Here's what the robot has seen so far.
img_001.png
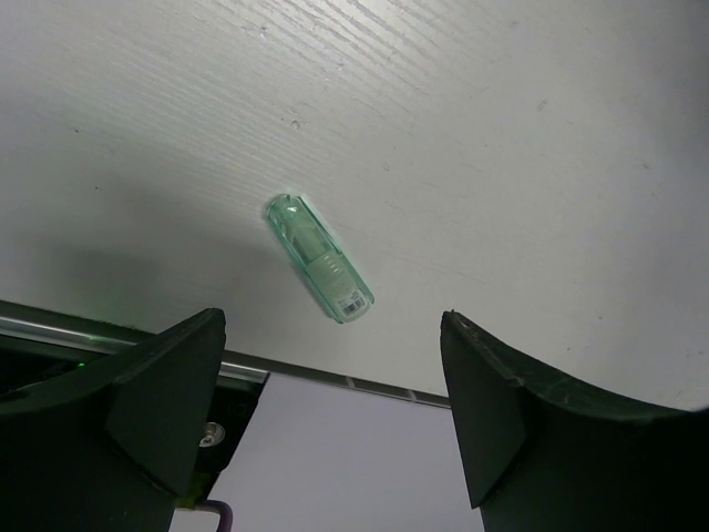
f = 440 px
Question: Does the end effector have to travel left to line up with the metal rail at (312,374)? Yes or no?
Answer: yes

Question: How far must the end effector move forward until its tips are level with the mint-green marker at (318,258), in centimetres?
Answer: 7.2 cm

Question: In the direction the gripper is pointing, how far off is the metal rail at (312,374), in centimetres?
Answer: 4.4 cm

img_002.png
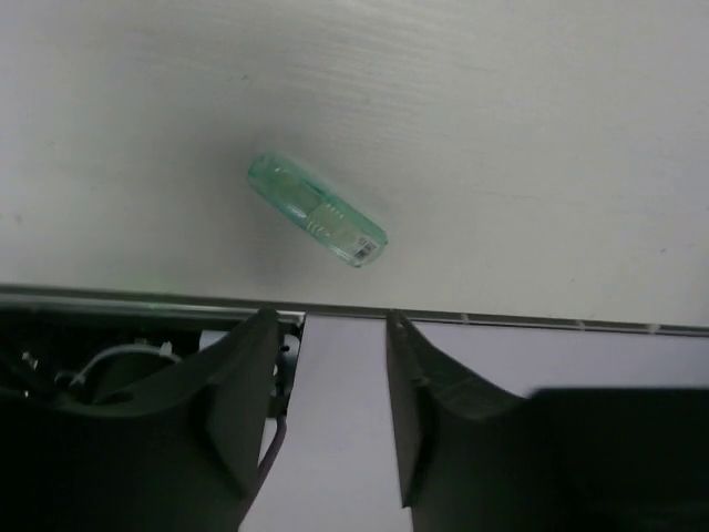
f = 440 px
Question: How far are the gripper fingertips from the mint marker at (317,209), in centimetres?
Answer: 9.0 cm

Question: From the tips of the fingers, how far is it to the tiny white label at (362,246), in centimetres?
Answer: 9.6 cm

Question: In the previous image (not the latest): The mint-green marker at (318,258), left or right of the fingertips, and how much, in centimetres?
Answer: 1.0 cm left

